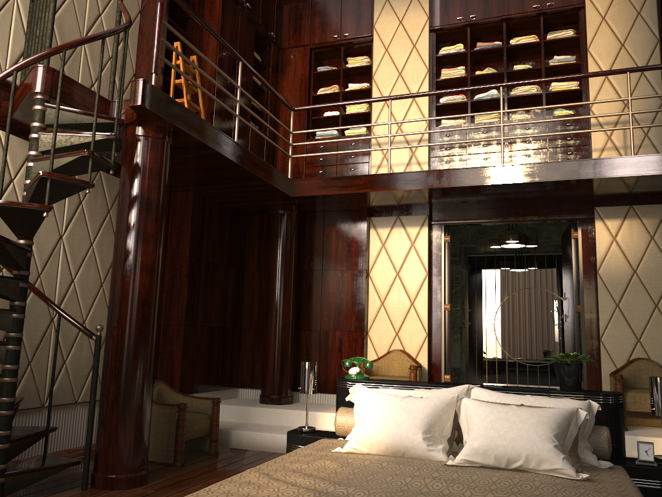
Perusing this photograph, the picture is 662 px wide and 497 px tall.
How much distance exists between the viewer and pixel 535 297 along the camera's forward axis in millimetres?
7004

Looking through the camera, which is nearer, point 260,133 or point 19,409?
point 19,409

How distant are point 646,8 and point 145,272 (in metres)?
5.00

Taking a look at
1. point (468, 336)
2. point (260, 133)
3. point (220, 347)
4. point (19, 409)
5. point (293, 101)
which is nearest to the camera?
point (19, 409)

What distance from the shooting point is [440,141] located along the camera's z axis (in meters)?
5.80

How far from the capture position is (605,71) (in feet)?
15.2

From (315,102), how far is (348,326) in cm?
260

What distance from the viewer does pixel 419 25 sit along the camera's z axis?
6012mm

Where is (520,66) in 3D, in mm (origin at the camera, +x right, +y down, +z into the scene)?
(1902, -1818, 5746)

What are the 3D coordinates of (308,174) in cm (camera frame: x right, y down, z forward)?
(-25, -81, 624)

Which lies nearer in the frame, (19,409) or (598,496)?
(598,496)

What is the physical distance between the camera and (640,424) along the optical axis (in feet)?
15.4

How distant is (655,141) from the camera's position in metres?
5.07

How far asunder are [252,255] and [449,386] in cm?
339

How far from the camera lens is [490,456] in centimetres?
234

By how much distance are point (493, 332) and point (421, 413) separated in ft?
16.0

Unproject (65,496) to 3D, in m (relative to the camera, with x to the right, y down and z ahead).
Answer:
(-1.45, 1.36, 3.14)

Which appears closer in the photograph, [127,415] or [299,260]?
[127,415]

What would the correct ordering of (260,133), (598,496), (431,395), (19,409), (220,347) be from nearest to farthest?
1. (598,496)
2. (431,395)
3. (19,409)
4. (260,133)
5. (220,347)

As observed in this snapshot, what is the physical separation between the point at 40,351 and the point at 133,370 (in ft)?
3.05

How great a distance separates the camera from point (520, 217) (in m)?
5.46

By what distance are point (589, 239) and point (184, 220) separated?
3710 mm

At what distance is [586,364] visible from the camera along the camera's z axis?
5.11 meters
